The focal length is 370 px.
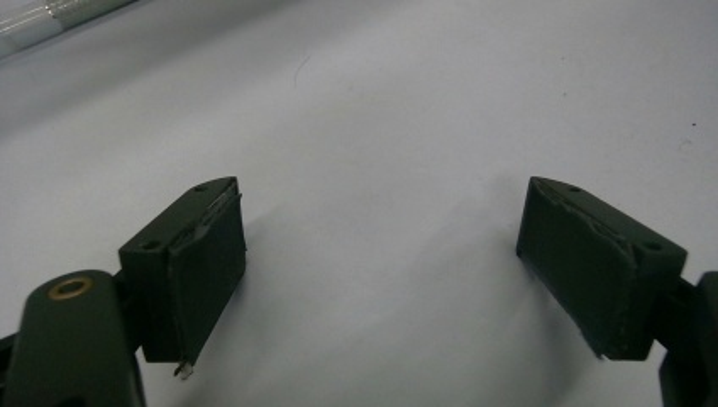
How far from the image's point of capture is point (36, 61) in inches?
5.34

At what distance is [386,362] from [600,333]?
48mm

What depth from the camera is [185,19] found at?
0.15 m

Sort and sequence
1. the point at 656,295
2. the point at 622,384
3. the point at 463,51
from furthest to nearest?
1. the point at 463,51
2. the point at 622,384
3. the point at 656,295

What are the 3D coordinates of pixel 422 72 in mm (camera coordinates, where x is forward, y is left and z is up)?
(134, -23, 48)

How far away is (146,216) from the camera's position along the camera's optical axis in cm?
10.9

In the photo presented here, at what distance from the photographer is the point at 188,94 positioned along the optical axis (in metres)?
0.13

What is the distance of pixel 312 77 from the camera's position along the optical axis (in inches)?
5.23

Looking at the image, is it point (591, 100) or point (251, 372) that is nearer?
point (251, 372)

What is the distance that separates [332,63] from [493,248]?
0.283 feet

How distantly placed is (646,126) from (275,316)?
0.441 feet

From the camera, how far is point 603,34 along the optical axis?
143 mm

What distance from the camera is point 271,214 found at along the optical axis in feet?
0.36

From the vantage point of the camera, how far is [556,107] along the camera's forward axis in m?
0.13

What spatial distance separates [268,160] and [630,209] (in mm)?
112

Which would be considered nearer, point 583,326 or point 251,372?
point 583,326

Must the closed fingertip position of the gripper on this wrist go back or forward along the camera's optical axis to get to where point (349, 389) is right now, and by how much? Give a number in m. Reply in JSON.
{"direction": "back", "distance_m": 0.023}

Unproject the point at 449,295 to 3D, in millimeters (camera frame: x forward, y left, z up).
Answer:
(99, -24, -25)

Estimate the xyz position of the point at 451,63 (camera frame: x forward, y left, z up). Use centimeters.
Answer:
(13.6, -3.4, 5.2)

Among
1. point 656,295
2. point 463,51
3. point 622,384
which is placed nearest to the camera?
point 656,295

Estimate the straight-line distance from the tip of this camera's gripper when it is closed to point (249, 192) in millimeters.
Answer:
44

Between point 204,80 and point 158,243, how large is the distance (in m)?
0.09

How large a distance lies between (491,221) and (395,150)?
0.122 ft

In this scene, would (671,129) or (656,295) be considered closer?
(656,295)

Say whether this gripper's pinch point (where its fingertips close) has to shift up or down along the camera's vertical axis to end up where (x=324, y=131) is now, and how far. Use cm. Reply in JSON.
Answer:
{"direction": "up", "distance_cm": 2.6}

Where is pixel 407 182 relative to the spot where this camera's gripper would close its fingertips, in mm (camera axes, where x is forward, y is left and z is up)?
(2, -5, 9)

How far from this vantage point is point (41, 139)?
0.12m
